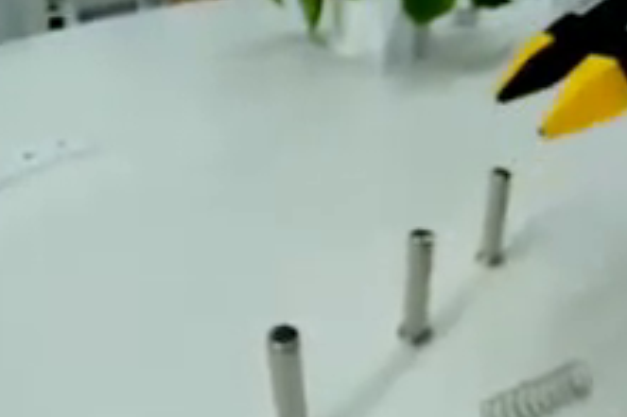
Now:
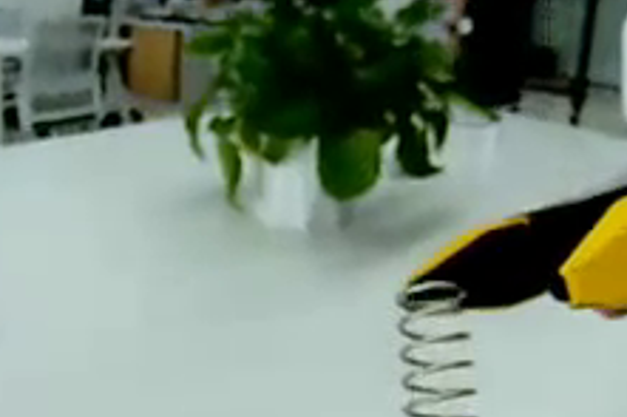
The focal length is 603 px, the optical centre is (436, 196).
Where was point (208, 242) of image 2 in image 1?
[293, 71]
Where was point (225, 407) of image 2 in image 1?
[335, 174]
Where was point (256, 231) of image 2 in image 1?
[337, 61]
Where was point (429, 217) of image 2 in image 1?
[502, 48]
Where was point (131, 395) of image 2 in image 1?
[242, 171]
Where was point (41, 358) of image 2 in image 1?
[146, 154]
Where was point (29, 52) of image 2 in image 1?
out of view
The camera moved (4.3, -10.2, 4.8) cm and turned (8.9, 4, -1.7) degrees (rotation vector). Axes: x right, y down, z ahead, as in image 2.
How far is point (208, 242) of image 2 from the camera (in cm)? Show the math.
Match in image 1: (293, 71)
Lens distortion: too large to triangulate
Depth ≈ 66.4 cm
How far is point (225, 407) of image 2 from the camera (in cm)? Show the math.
Match in image 1: (335, 174)
Lens distortion: too large to triangulate
Depth ≈ 39.8 cm
